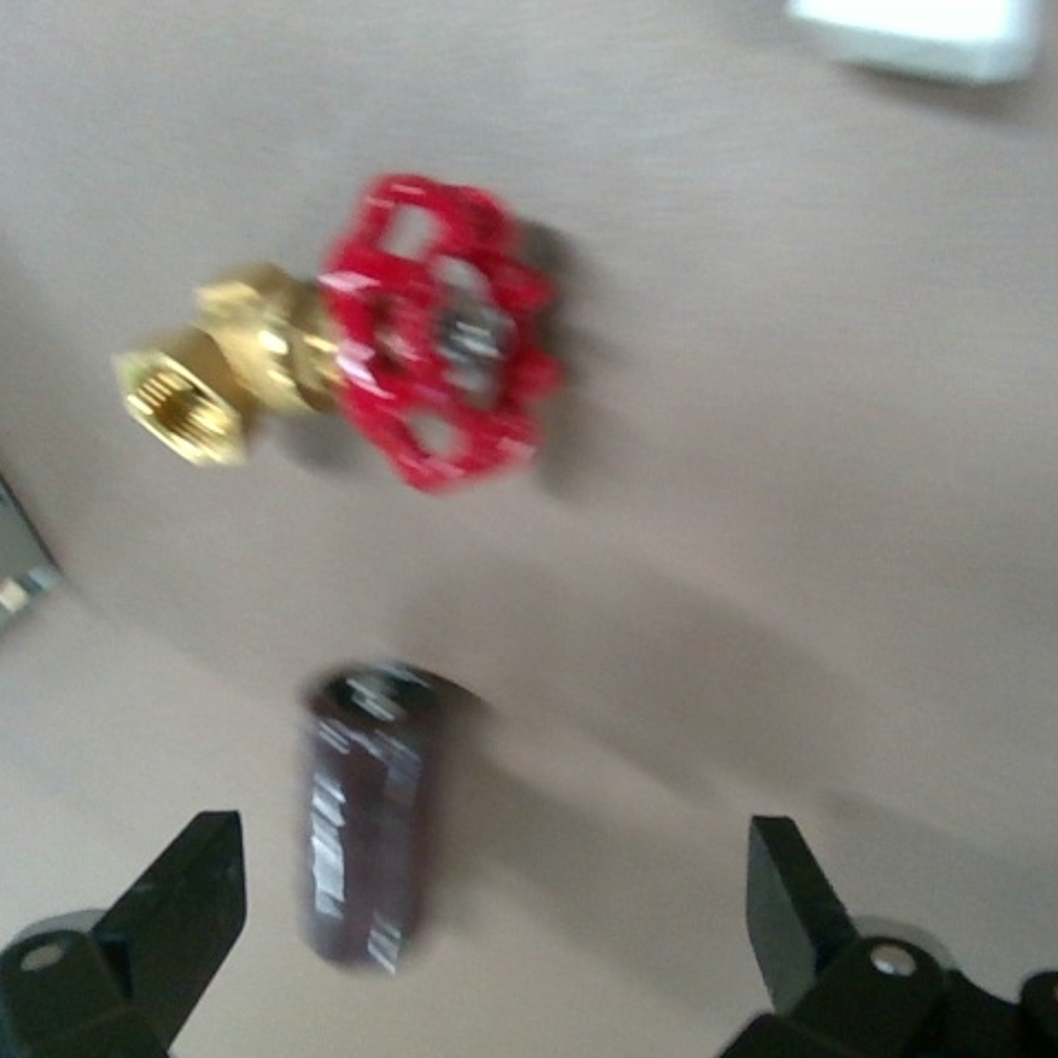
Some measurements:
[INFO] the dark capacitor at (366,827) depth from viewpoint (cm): 17.7
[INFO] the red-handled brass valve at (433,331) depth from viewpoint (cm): 12.6
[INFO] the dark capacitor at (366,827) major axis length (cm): 6.5
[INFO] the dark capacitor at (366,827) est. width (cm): 2.6
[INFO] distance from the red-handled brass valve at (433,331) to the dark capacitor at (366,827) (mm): 106
